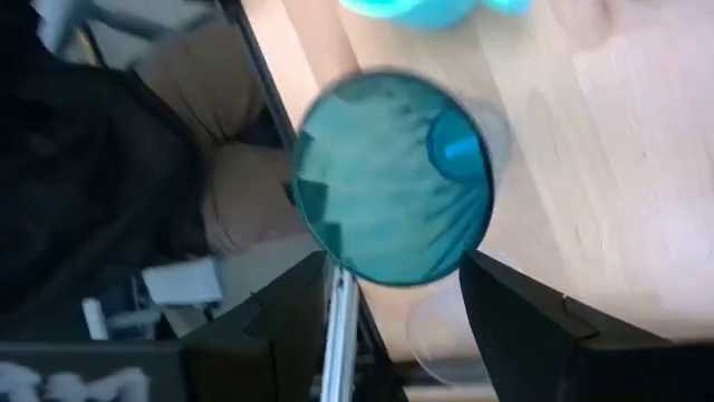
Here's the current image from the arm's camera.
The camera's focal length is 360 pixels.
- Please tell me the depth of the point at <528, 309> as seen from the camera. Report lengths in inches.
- 2.7 inches
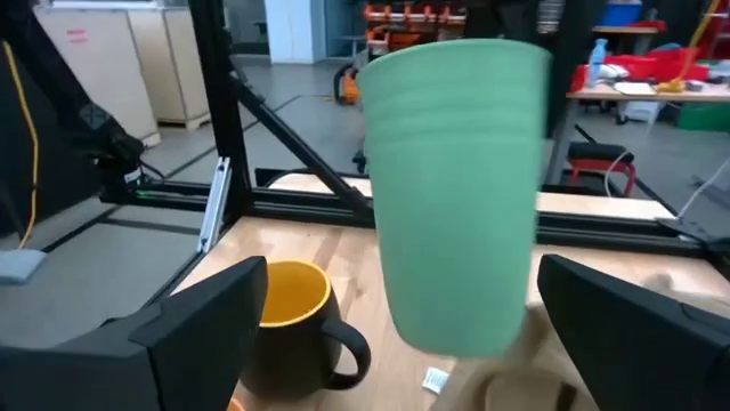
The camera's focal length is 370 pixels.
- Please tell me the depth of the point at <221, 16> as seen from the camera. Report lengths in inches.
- 19.1 inches
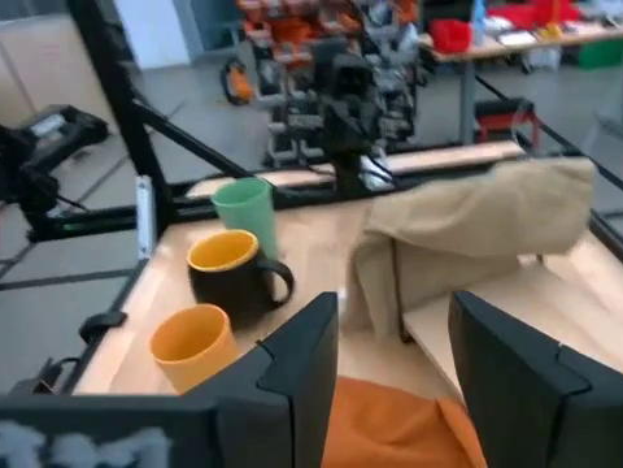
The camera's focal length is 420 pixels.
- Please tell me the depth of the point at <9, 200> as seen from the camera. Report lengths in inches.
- 31.7 inches
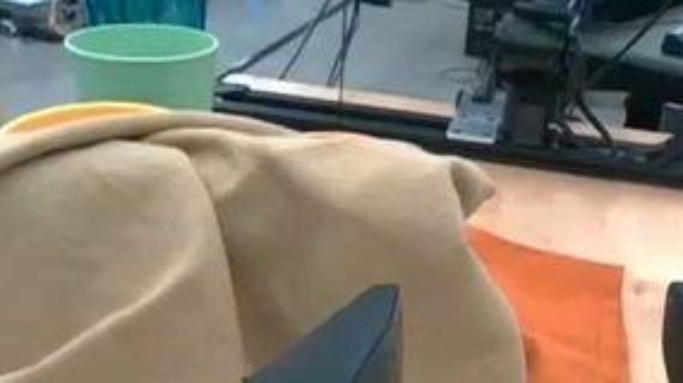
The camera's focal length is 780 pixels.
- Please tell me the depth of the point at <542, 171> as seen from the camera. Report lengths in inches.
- 30.2 inches
